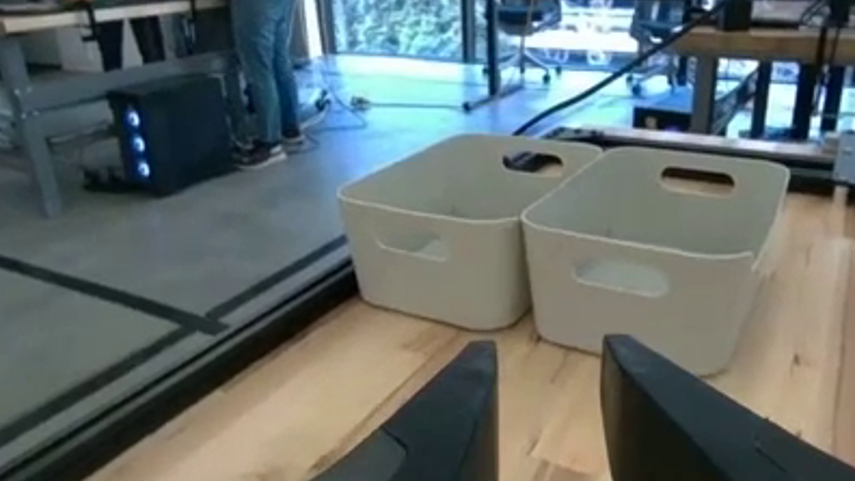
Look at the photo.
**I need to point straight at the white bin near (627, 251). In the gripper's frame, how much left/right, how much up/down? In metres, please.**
Right by 0.069 m, down by 0.079 m.

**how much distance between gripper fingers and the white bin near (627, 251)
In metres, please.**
~0.287 m.

